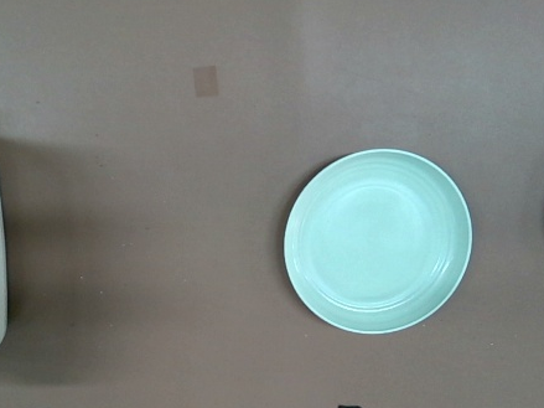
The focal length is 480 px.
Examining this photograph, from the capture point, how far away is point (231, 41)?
0.50 m

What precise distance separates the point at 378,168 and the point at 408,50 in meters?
0.12

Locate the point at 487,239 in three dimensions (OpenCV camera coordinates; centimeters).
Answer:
(23.7, 4.1, 55.0)

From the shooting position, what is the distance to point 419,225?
0.53m

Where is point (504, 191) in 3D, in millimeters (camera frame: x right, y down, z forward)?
(251, -12, 546)

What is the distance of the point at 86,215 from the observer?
0.50m

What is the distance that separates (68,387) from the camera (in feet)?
1.72

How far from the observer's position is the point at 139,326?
20.63 inches

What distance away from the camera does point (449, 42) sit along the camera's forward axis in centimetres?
52.1

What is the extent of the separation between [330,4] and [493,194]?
26.7 centimetres

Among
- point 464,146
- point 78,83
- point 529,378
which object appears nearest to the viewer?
point 78,83

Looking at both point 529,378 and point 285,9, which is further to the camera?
point 529,378

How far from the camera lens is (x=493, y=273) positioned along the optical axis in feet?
1.82

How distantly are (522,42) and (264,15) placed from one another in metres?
0.27

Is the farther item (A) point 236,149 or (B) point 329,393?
(B) point 329,393

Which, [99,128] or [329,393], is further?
[329,393]

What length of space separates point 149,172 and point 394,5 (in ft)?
1.00

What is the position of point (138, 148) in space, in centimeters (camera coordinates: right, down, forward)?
(-14.2, -5.9, 50.2)

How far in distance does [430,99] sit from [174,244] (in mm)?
312

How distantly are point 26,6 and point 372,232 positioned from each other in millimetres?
426

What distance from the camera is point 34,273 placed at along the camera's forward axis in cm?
50.5

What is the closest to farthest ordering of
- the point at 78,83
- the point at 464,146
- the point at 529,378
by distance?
the point at 78,83 → the point at 464,146 → the point at 529,378

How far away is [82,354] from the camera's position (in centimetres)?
52.1
